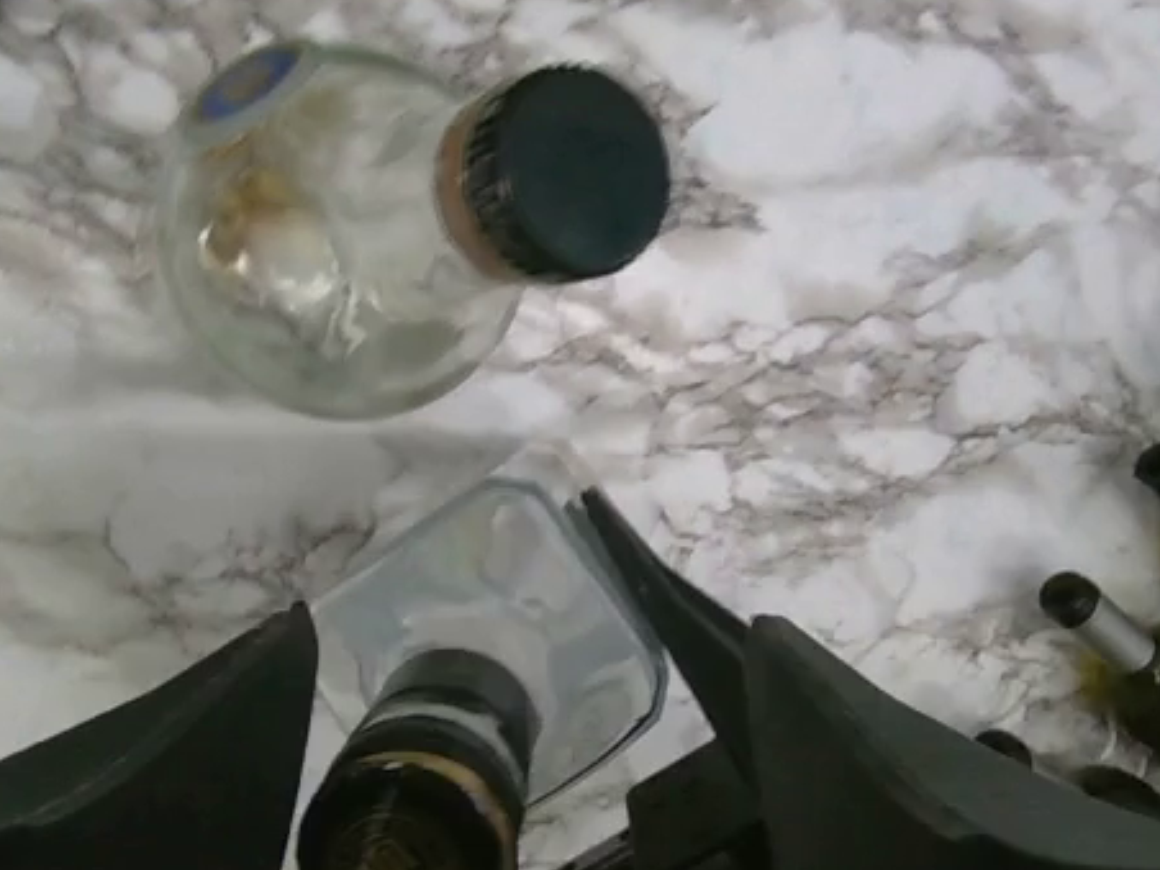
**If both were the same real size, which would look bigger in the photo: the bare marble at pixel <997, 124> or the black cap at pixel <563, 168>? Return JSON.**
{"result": "the black cap"}

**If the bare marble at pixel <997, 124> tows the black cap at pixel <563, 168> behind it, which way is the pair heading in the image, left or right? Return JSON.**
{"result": "right"}

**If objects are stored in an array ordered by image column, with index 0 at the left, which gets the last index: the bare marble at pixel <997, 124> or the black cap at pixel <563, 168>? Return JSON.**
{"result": "the bare marble"}

